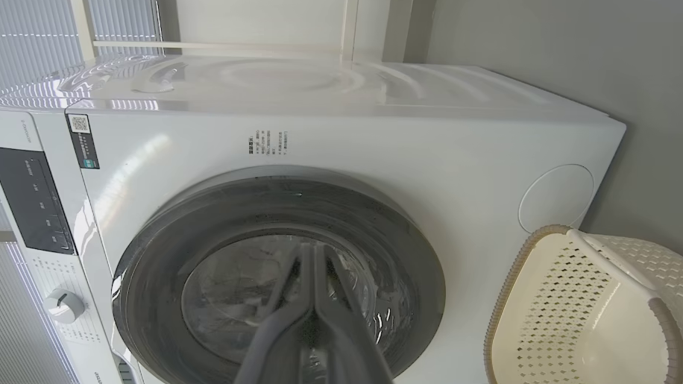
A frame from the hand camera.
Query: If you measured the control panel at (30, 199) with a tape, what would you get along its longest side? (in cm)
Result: 14.7 cm
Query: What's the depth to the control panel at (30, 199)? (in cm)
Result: 46.0 cm
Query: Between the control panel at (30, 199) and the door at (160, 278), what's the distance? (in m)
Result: 0.194 m
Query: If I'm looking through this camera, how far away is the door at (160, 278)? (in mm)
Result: 484 mm
